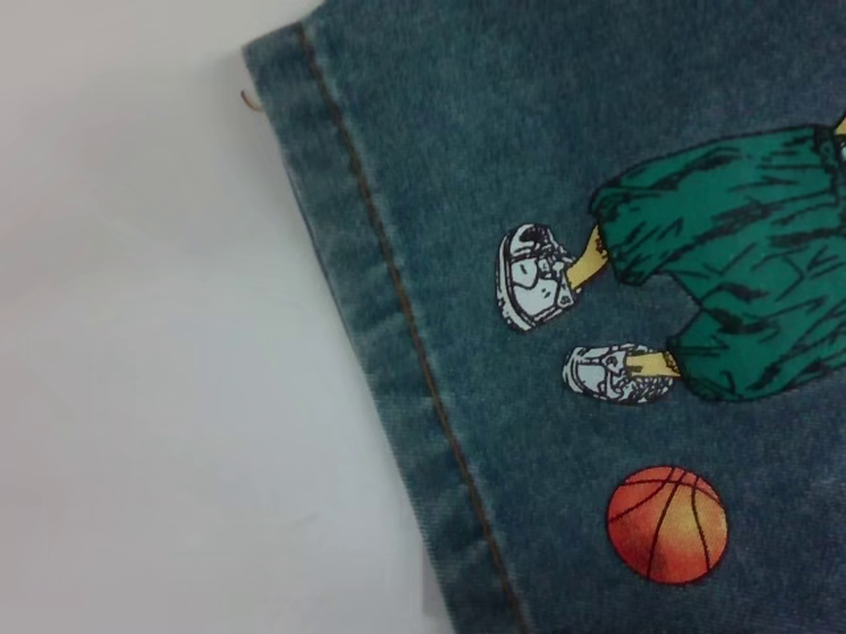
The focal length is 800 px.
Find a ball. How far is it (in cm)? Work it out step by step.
Position in the image: (668, 525)
Endpoints: (607, 525), (727, 525)
Apparent size = 727 - 607 = 120 px
Actual size ~ 2.7 cm
Depth = focal length * actual size / apparent size = 800 * 2.7 / 120 = 18.0 cm
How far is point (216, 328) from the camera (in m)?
0.210
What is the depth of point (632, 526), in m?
0.194
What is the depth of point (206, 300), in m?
0.210
